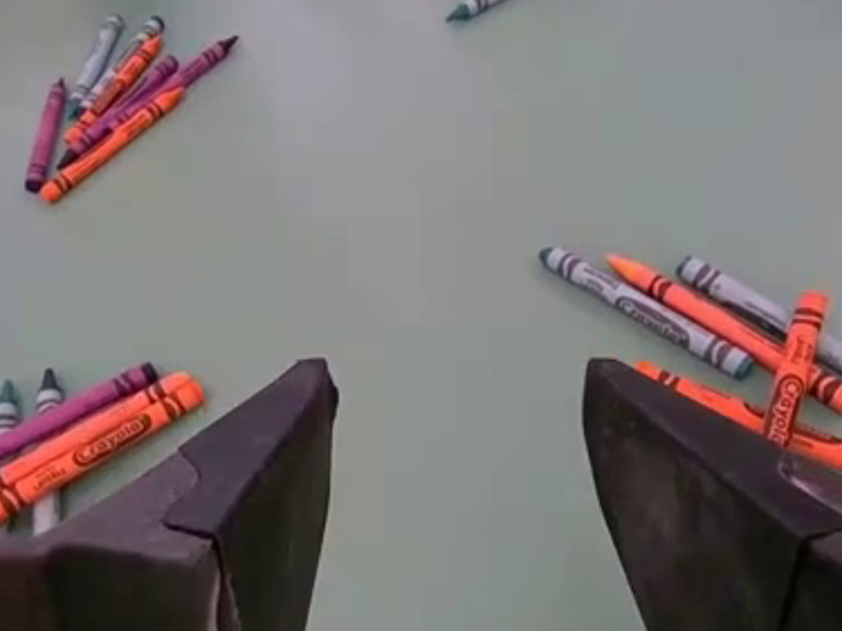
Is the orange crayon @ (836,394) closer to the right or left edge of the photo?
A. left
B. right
B. right
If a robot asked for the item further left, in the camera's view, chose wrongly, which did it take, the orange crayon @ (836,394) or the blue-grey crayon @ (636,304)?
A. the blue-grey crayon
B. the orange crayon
B. the orange crayon
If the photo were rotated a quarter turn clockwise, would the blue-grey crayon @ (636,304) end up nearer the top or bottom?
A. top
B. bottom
B. bottom
